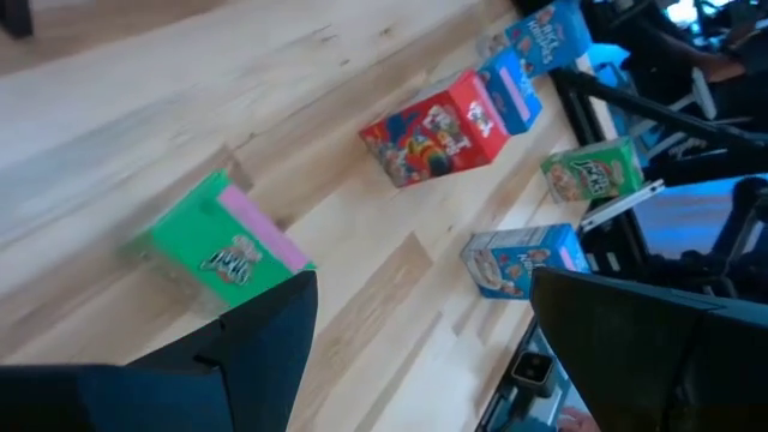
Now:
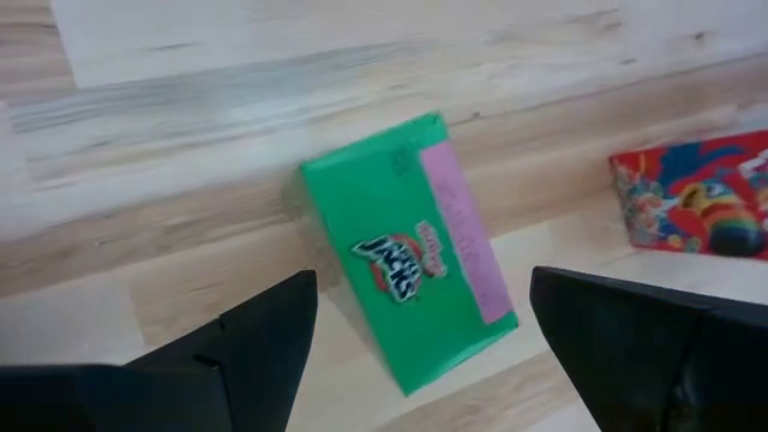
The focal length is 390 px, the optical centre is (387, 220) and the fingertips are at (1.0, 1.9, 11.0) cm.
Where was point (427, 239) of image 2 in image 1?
[243, 243]
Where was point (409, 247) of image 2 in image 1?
[235, 251]
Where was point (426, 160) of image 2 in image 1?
[222, 200]
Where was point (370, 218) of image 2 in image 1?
[204, 245]
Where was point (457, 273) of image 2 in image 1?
[268, 254]
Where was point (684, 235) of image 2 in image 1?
[418, 171]
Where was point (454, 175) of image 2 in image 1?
[243, 202]
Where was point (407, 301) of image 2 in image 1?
[245, 282]
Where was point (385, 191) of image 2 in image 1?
[207, 227]
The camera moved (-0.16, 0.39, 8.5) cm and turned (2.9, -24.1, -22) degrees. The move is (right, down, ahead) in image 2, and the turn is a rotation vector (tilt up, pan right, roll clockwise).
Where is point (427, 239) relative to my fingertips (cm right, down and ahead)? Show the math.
Same point in image 1: (243, 243)
Lens distortion: small, but the shift is too small to rely on once the turn is undone
Depth by eye ≈ 10.4 cm
Right of the camera = (x - centre x) × depth / focal length = (427 - 387) × 10.4 / 390 = 1.1 cm
Down from the camera = (y - centre y) × depth / focal length = (239 - 220) × 10.4 / 390 = 0.5 cm
Offset = (right, down, depth) - fingertips = (1.1, 0.5, 10.4) - (1.0, 1.9, 11.0) = (0.1, -1.4, -0.6) cm
Between the fingers? maybe
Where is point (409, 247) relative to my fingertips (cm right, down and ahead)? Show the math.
Same point in image 1: (235, 251)
Lens distortion: small, but the shift is too small to rely on once the turn is undone
Depth by eye ≈ 10.3 cm
Right of the camera = (x - centre x) × depth / focal length = (409 - 387) × 10.3 / 390 = 0.6 cm
Down from the camera = (y - centre y) × depth / focal length = (247 - 220) × 10.3 / 390 = 0.7 cm
Offset = (right, down, depth) - fingertips = (0.6, 0.7, 10.3) - (1.0, 1.9, 11.0) = (-0.4, -1.2, -0.7) cm
Between the fingers? maybe
